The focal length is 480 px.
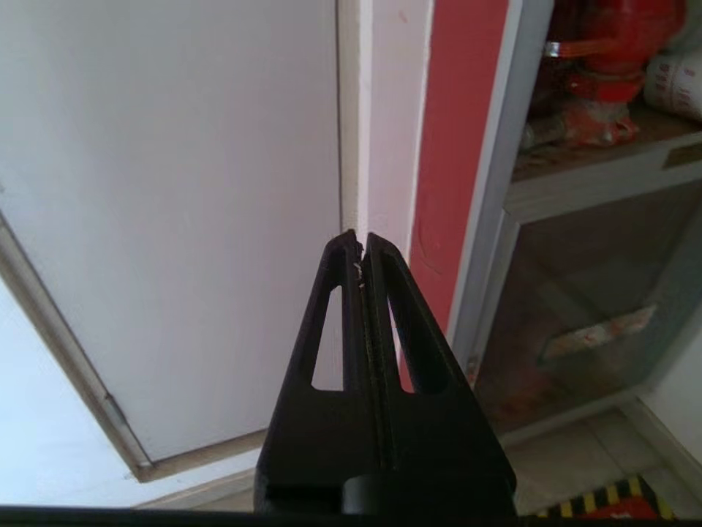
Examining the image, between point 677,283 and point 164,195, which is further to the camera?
point 677,283

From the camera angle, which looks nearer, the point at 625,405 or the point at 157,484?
the point at 157,484

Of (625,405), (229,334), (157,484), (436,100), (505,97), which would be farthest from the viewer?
(625,405)

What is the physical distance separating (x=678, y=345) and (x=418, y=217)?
2.607 ft

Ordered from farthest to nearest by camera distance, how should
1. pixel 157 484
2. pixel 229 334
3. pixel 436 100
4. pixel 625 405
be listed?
pixel 625 405 → pixel 157 484 → pixel 229 334 → pixel 436 100

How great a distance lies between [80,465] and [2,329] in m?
0.429

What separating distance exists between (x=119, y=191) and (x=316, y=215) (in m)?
0.320

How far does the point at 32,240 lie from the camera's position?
0.687 m

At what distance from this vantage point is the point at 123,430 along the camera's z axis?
3.345ft

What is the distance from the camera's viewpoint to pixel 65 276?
742 mm

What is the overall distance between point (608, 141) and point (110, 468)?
1151 millimetres

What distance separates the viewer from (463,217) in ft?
2.363

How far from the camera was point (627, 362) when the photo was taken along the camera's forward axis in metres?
1.173

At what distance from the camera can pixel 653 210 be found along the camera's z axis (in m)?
0.795

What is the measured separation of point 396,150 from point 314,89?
6.60 inches

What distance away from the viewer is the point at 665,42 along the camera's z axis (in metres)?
0.667

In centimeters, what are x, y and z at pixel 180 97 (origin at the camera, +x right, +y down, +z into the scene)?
(-22.7, -22.2, 63.6)

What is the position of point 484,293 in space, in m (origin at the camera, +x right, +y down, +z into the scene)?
(0.213, 0.046, 0.786)

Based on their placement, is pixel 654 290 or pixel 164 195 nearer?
pixel 164 195

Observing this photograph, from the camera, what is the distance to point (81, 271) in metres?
0.746

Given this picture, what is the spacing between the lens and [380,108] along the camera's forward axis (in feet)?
2.391

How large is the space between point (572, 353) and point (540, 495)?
1.552ft

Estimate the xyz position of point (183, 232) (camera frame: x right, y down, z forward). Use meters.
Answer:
(-0.269, -0.051, 0.768)
